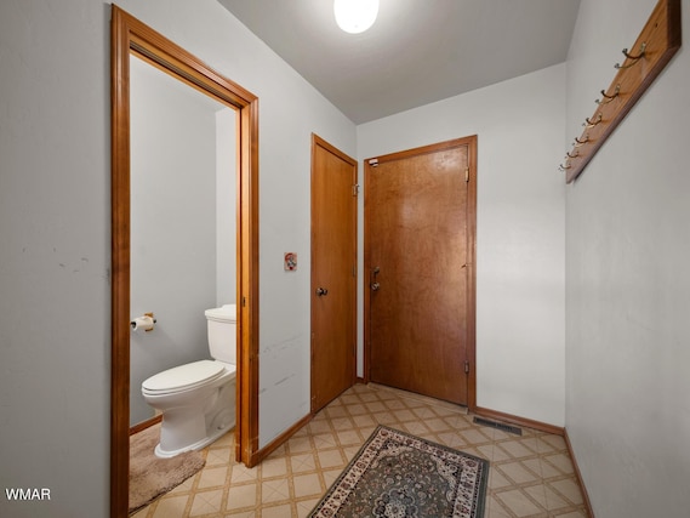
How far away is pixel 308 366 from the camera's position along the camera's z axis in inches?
79.6

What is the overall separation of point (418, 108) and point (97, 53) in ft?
7.01

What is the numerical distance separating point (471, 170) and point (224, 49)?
1.79 m

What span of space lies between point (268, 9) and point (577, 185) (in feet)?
6.27

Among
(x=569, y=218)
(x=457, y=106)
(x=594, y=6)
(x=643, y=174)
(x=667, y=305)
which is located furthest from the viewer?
(x=457, y=106)

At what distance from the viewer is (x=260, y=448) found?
1602 millimetres

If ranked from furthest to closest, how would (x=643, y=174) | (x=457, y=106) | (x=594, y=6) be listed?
(x=457, y=106) > (x=594, y=6) > (x=643, y=174)

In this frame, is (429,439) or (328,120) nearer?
(429,439)

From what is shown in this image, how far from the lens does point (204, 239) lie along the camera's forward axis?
8.19 feet

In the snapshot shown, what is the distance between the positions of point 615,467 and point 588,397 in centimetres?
38

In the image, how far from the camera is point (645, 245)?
2.53ft

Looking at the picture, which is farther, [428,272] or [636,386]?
[428,272]

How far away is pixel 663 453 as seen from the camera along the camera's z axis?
2.18 feet

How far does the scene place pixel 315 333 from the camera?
6.85 feet

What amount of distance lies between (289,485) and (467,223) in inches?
80.3

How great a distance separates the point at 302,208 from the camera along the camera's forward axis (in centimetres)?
195

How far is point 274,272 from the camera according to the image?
1733 millimetres

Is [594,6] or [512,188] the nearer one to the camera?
[594,6]

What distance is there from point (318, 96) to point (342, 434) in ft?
8.14

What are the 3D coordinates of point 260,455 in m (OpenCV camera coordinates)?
(-0.50, 1.15, 1.59)

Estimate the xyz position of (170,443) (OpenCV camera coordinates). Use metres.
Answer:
(-1.07, 1.13, 1.66)

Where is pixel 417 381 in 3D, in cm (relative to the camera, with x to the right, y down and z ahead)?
(62, 105, 237)

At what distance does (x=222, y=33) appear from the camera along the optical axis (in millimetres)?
1417
